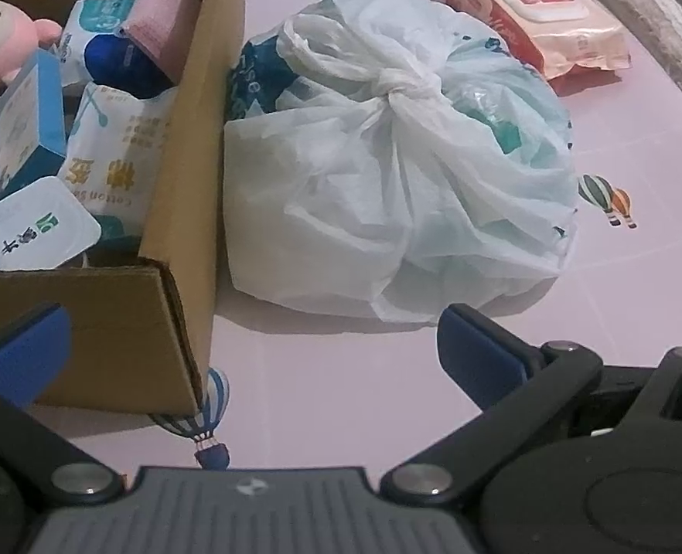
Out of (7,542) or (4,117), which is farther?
(4,117)

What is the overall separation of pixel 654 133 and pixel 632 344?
0.207m

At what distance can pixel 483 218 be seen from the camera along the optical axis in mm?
289

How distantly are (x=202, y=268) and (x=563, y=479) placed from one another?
0.712 ft

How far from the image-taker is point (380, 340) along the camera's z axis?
30.6cm

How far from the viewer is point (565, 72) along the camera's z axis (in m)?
0.432

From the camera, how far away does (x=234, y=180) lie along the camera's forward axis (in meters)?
0.289

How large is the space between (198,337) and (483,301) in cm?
15.6

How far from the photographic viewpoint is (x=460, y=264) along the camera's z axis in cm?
30.4

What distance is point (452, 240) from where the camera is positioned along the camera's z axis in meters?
0.286

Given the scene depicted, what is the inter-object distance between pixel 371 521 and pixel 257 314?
257mm

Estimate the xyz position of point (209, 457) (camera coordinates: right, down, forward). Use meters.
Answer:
(-0.059, 0.087, 0.259)

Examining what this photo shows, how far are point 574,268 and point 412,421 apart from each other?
0.477 feet

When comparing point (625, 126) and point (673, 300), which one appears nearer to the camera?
point (673, 300)

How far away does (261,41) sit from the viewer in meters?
0.316

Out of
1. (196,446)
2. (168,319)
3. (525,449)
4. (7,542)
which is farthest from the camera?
(196,446)

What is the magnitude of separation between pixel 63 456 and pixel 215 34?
264 mm

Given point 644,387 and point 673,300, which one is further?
point 673,300

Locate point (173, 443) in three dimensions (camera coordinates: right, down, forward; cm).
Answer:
(-7.6, 8.2, 26.1)

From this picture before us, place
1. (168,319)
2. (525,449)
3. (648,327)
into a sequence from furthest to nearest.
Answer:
(648,327) → (168,319) → (525,449)

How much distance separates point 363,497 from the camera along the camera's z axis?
59mm

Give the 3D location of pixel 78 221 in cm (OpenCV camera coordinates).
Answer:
(-12.2, -2.4, 25.0)

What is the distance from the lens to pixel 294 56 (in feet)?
0.974
